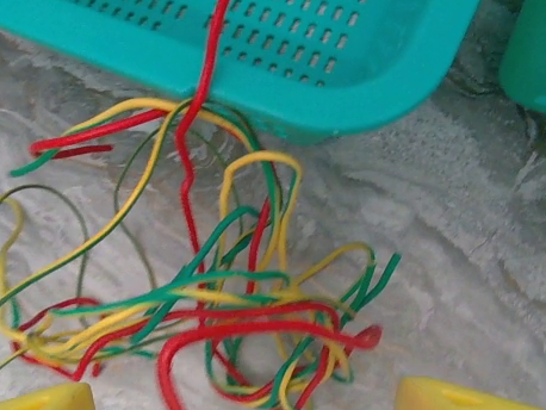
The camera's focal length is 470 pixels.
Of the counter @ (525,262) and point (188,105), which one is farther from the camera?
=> counter @ (525,262)
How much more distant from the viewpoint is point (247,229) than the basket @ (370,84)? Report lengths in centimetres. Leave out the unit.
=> 9.0
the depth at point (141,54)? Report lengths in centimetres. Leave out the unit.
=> 13.6
